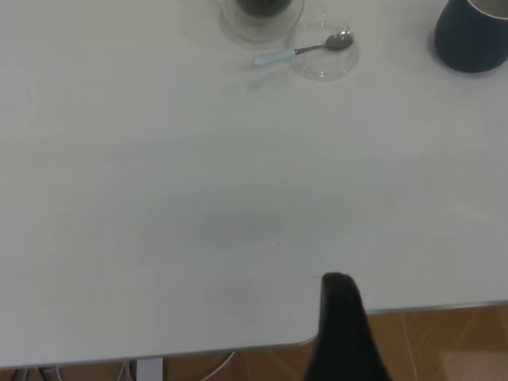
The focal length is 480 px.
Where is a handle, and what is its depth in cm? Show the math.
Position in the image: (268, 59)
Edges: (253, 62), (295, 53)
Apparent size = sqrt((295 - 253)^2 + (62 - 53)^2) = 43 px
Actual size: about 5.2 cm
Distance from the camera = focal length * actual size / apparent size = 480 * 5.2 / 43 = 58.0 cm
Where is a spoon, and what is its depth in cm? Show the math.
Position in the image: (339, 41)
Edges: (255, 65), (351, 37)
Apparent size = sqrt((351 - 255)^2 + (65 - 37)^2) = 100 px
Actual size: about 12.6 cm
Distance from the camera = focal length * actual size / apparent size = 480 * 12.6 / 100 = 60.5 cm
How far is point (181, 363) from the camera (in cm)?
135.7
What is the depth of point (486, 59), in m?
0.553
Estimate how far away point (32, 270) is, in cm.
46.5
